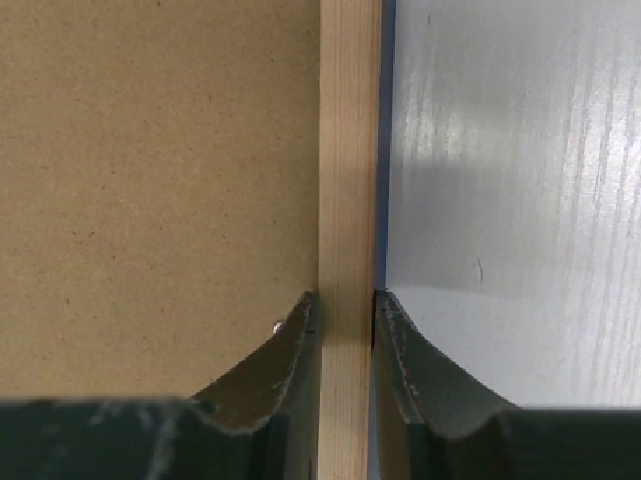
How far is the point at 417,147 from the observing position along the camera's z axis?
0.475ft

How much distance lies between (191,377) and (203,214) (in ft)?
0.17

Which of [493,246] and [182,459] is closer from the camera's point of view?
[182,459]

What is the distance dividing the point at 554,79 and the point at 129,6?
0.389ft

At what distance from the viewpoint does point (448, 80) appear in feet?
0.46

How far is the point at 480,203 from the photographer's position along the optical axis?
0.14 metres

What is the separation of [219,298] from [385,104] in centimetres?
7.7

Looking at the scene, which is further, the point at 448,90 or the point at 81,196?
the point at 81,196

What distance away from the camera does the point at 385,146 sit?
0.14m

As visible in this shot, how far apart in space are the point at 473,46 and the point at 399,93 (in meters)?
0.02

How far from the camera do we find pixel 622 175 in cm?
13.1

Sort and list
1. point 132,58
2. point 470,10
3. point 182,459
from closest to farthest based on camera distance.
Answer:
point 182,459, point 470,10, point 132,58

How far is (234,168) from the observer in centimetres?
16.0

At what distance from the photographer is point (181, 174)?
0.16 metres

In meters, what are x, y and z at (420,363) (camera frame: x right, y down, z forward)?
(0.017, 0.021, 0.093)

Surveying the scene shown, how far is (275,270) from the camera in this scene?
6.42 inches

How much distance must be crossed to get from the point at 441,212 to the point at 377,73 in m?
0.04

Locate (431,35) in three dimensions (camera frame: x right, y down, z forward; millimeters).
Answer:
(28, -52, 137)

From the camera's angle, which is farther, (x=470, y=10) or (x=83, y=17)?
(x=83, y=17)

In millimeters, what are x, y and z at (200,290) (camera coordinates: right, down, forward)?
(-36, 15, 169)

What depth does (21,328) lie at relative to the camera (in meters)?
0.19

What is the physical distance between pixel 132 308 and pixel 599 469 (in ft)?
0.54

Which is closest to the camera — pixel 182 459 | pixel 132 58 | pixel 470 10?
pixel 182 459
